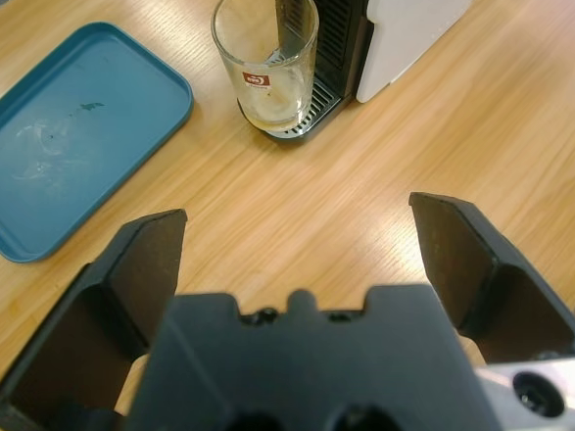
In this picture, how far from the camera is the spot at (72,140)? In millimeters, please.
The depth is 304 mm.
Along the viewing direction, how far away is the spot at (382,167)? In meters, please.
It's 0.288 m away.
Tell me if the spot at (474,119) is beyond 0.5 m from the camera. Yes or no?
No
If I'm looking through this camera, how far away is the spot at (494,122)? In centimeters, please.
Close to 29.6 cm.
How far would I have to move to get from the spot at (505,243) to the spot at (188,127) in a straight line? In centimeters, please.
~29.6 cm
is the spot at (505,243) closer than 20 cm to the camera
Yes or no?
Yes
